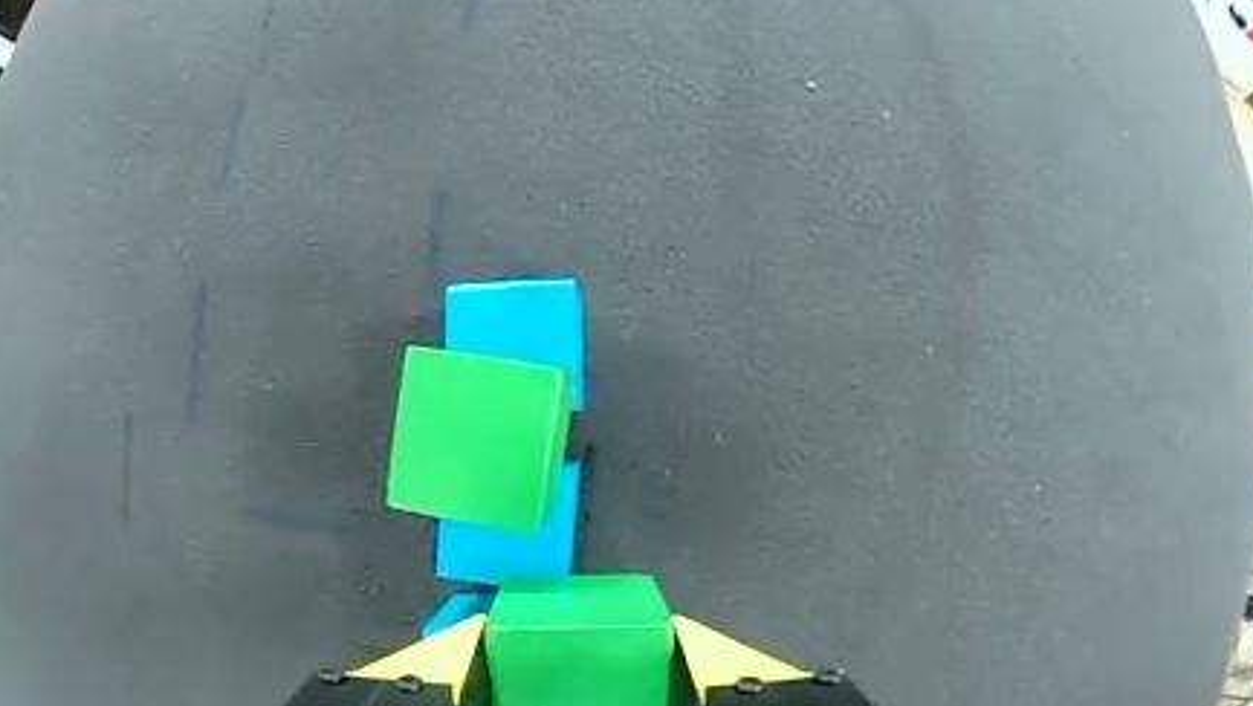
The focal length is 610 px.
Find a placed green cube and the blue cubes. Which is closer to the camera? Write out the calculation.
Placed green cube: at (478, 435), depth ≈ 10.9 cm
Blue cubes: at (513, 339), depth ≈ 13.9 cm
Comparison: 10.9 < 13.9
Answer: placed green cube
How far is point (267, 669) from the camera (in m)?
0.169
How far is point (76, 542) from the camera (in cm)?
17.6
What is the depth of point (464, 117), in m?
0.172
